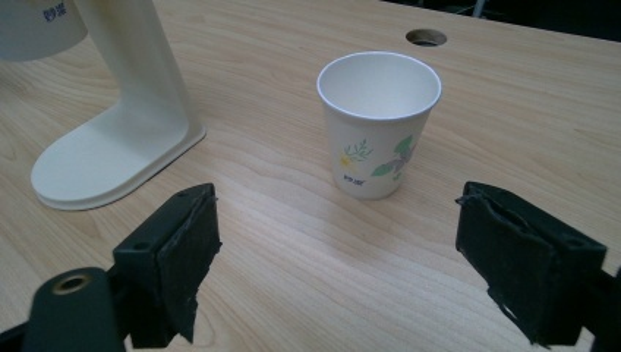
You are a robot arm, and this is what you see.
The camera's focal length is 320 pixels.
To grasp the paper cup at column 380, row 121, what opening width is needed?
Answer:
Around 6.4 cm, I'd say.
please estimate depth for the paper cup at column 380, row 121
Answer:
Around 16.8 cm.
